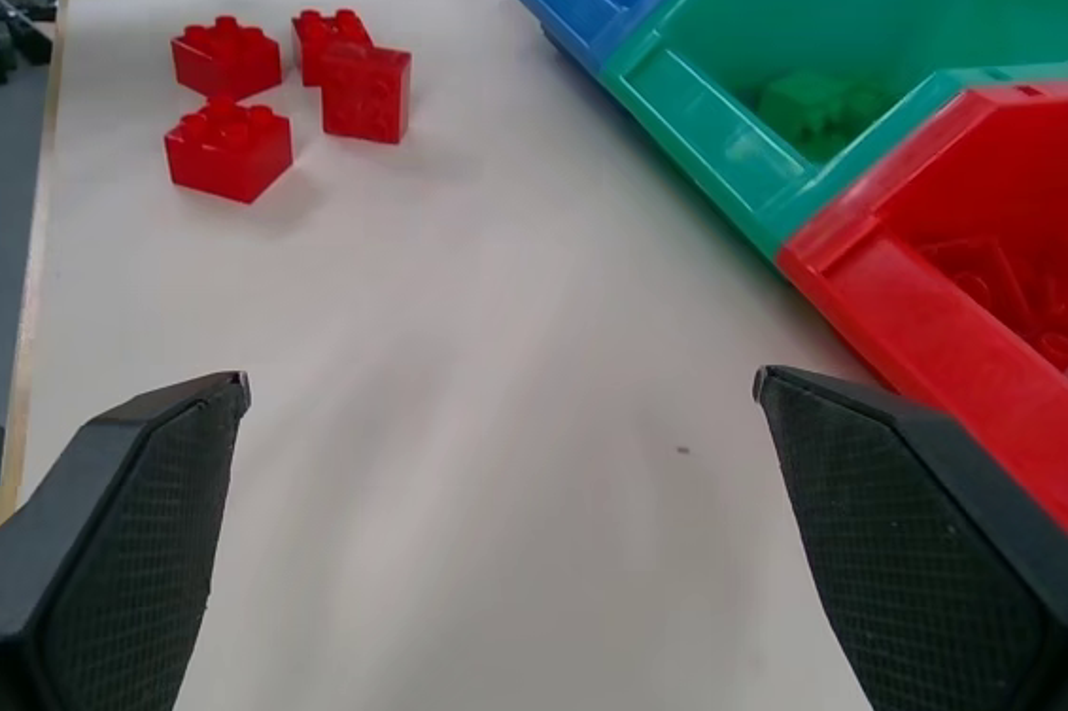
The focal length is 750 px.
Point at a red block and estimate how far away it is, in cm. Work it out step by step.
Pixel: (227, 150)
Edge pixels: (168, 133), (291, 163)
Size in the image = √((291 − 168)² + (163 − 133)²) = 127 px
Actual size ≈ 4.2 cm
Depth = focal length × actual size ÷ size in the image = 750 × 4.2 ÷ 127 = 24.8 cm
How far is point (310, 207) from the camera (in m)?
0.26
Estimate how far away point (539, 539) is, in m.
0.17
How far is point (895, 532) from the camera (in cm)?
7.2
